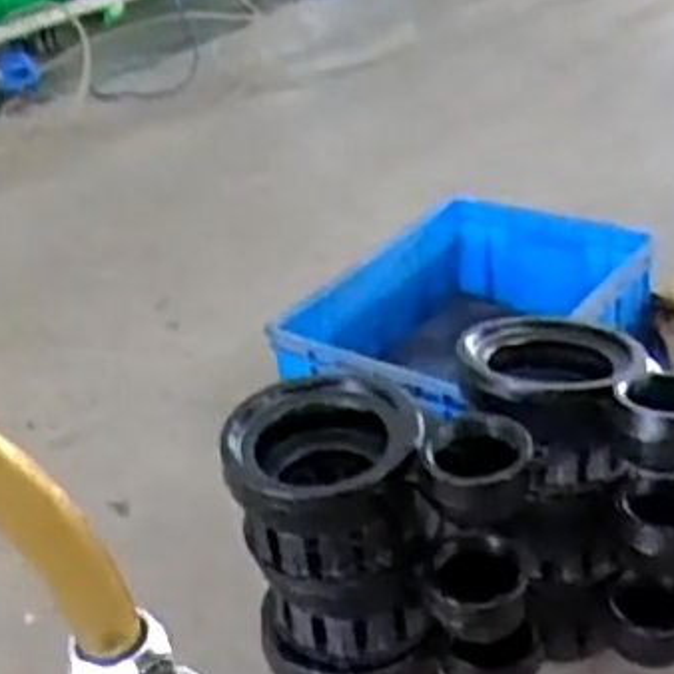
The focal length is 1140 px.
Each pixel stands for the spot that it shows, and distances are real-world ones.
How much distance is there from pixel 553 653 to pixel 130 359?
2.136ft

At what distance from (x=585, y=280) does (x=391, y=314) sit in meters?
0.230

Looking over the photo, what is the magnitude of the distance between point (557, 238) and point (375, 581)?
61.7 centimetres

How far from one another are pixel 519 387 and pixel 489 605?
0.165m

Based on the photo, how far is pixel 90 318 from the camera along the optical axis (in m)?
1.424

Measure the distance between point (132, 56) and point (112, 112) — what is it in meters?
0.343

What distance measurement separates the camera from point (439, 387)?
3.600 feet

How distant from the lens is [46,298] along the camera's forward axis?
56.00 inches

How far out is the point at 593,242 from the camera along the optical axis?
1.315m

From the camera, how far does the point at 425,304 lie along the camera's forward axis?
4.512ft

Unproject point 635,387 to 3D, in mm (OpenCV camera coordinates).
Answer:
(213, 36, 819)

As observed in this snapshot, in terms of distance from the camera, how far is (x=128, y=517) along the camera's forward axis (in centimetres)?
116.2

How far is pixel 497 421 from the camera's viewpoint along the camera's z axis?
0.789 metres

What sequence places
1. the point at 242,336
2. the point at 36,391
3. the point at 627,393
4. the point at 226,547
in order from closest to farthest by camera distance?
the point at 627,393, the point at 226,547, the point at 36,391, the point at 242,336

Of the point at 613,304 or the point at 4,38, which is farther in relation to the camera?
the point at 4,38

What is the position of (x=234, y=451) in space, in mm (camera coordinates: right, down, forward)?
(-74, 82, 818)

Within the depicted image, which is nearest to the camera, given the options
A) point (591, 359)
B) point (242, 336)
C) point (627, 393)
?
point (627, 393)

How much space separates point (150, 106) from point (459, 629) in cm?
173.8

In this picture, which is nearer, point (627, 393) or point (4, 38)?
point (627, 393)

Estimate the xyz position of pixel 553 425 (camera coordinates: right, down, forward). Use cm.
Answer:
(15.6, 6.4, 82.6)

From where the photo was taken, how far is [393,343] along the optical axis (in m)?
1.364

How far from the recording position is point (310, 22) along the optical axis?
2.483 metres

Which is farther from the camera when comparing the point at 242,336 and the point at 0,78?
the point at 0,78
